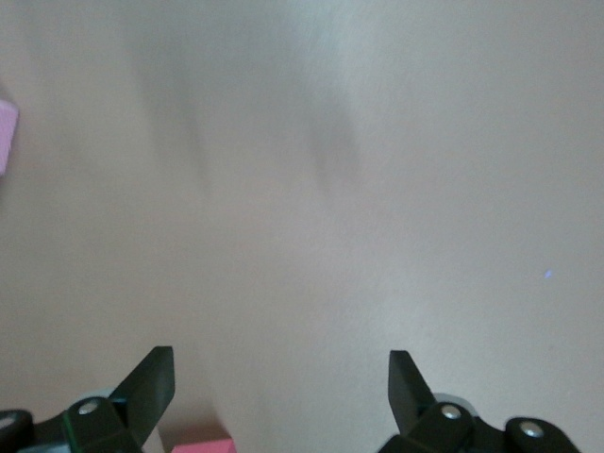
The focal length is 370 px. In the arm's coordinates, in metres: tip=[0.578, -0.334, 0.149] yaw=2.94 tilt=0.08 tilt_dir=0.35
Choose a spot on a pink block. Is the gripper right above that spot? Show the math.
Pink block: pixel (5, 129)
Where the gripper would land: (306, 278)
Gap right in the picture ≈ -0.254 m
Gap up in the picture ≈ 0.134 m
Picture right, in the arm's axes = (cos(yaw), sin(yaw)) = (cos(2.94), sin(2.94)) = (-0.980, 0.200)
Picture up, in the arm's axes = (-sin(yaw), cos(yaw)) = (-0.200, -0.980)
Move = gap right × picture right + gap up × picture up = -0.254 × (-0.980, 0.200) + 0.134 × (-0.200, -0.980) = (0.222, -0.182) m
Goal = tip + move = (0.578, -0.334) + (0.222, -0.182) = (0.800, -0.516) m
Length of the move = √(0.222² + (-0.182)²) = 0.287 m
Lined up (within 0.02 m)? 0.287 ≥ 0.02, so no
